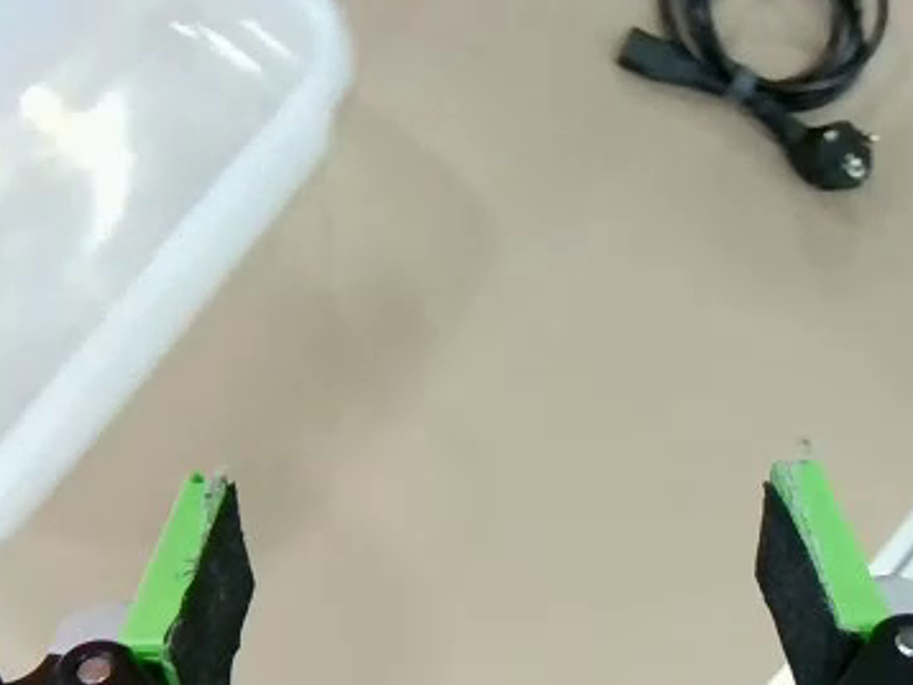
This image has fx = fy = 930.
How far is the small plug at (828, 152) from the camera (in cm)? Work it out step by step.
Actual span ≈ 3.5 cm
Endpoints: (828, 123), (828, 190)
Span in the image = 190 - 123 = 67 px
Distance = focal length × actual span / span in the image = 930 × 3.5 / 67 = 48.6 cm
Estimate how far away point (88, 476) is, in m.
0.441
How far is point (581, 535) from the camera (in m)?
0.445
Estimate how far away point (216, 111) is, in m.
0.486
